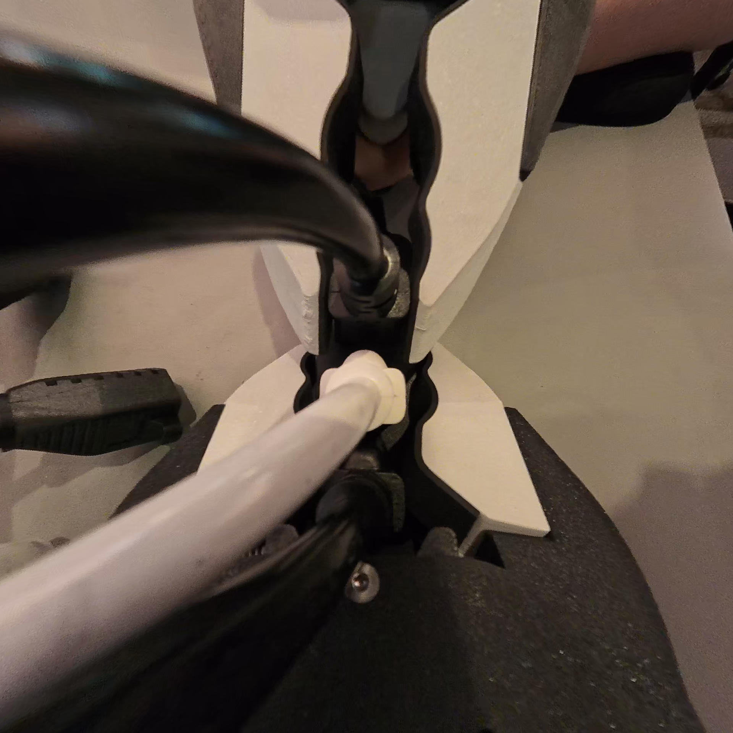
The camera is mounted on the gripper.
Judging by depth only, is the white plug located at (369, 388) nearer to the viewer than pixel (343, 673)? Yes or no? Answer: No
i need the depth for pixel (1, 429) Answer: About 9.0 centimeters.
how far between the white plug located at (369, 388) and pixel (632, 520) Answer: ~14.7 centimeters
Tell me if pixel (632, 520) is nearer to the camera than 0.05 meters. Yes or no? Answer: No
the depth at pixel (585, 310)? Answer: Around 16.3 centimeters.
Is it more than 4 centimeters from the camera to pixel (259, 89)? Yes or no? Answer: Yes
